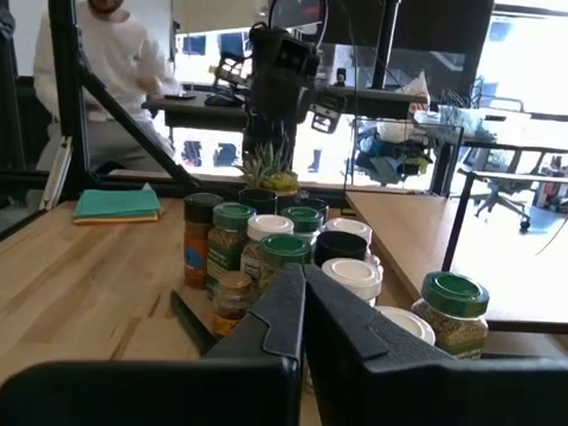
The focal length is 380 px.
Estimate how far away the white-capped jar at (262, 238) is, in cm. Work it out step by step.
Real span ≈ 6.2 cm
Edge pixels: (241, 270), (278, 216)
Span in pixels = √((278 - 241)² + (270 - 216)²) = 65 px
Distance = focal length × real span / span in pixels = 380 × 6.2 / 65 = 36.2 cm
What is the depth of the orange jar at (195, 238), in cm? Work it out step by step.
Real span ≈ 11.1 cm
Edge pixels: (186, 284), (205, 193)
Span in pixels = √((205 - 186)² + (284 - 193)²) = 93 px
Distance = focal length × real span / span in pixels = 380 × 11.1 / 93 = 45.4 cm
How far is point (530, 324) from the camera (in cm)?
36.3
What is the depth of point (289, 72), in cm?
49.8
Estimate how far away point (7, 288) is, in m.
0.412
